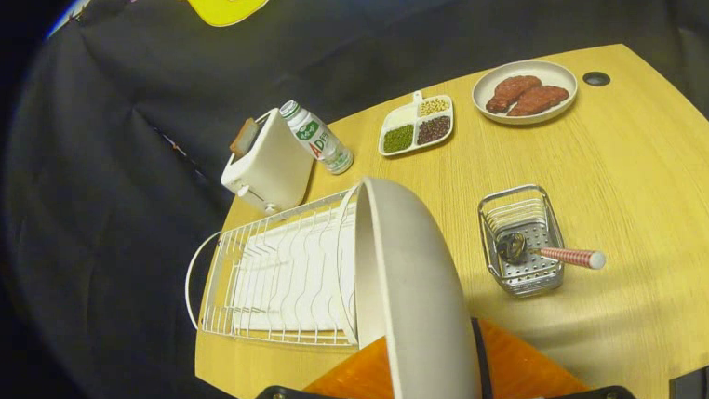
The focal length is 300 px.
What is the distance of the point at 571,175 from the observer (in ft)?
1.098

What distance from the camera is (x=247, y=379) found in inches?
18.45

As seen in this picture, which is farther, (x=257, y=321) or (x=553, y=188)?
(x=257, y=321)

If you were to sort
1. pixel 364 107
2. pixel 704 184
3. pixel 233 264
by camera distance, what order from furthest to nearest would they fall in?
pixel 364 107 → pixel 233 264 → pixel 704 184

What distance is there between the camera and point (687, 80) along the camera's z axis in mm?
413

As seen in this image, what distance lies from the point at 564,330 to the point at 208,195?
1.214 m

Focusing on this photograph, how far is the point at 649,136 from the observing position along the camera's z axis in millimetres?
278

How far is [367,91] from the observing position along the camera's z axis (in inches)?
32.70

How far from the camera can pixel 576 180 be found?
325mm

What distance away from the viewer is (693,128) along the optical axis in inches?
8.87

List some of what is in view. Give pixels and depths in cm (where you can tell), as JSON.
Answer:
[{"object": "small metal basket", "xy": [521, 239], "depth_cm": 31.2}, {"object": "spoon", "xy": [555, 253]}, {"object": "leaning bottle", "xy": [315, 137], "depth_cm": 57.3}, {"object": "beige plate", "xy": [412, 306], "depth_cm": 8.3}, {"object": "white toaster", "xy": [267, 161], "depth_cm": 58.7}, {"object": "white wire dish rack", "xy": [281, 277]}]

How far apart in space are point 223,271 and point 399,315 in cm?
73.2

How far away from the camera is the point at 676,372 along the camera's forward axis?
11.7 centimetres

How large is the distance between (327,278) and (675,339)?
48.6 cm

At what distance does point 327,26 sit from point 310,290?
0.697m

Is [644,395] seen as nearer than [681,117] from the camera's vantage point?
Yes

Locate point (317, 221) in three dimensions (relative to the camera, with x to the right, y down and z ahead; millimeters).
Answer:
(-70, 47, 570)

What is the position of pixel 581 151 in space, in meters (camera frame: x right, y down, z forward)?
(0.319, -0.086, 0.346)
